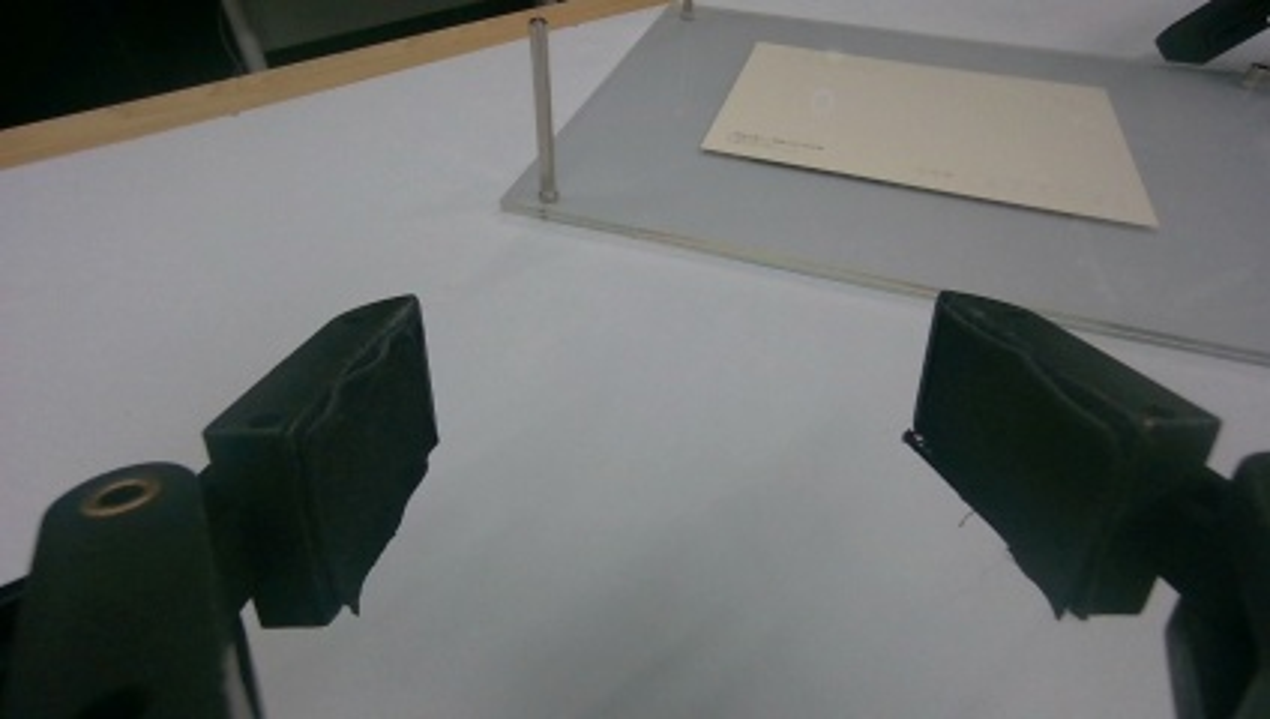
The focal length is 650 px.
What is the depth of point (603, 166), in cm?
28.5
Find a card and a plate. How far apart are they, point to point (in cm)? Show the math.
Card: at (933, 127), depth ≈ 31.7 cm
Plate: at (675, 166), depth ≈ 28.6 cm
Offset across the image ≈ 13.1 cm
Depth offset = 31.7 − 28.6 = 3.1 cm
Total distance = √(offset across the image² + depth offset²) = √(13.1² + 3.1²) = 13.5 cm
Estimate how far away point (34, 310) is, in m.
0.21
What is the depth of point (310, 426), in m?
0.07
